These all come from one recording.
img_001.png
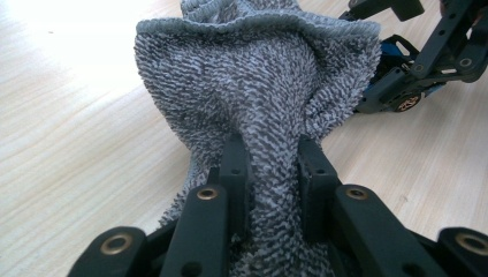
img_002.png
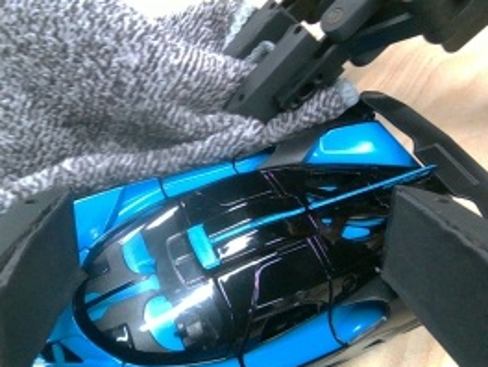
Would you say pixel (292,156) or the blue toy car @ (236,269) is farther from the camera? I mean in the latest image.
pixel (292,156)
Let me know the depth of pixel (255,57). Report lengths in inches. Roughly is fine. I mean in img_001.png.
about 4 inches
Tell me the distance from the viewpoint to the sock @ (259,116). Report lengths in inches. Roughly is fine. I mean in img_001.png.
about 4 inches
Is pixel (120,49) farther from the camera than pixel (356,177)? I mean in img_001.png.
yes
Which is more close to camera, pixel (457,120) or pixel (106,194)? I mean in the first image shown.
pixel (106,194)
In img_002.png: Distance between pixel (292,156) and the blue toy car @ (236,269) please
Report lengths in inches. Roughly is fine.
about 2 inches
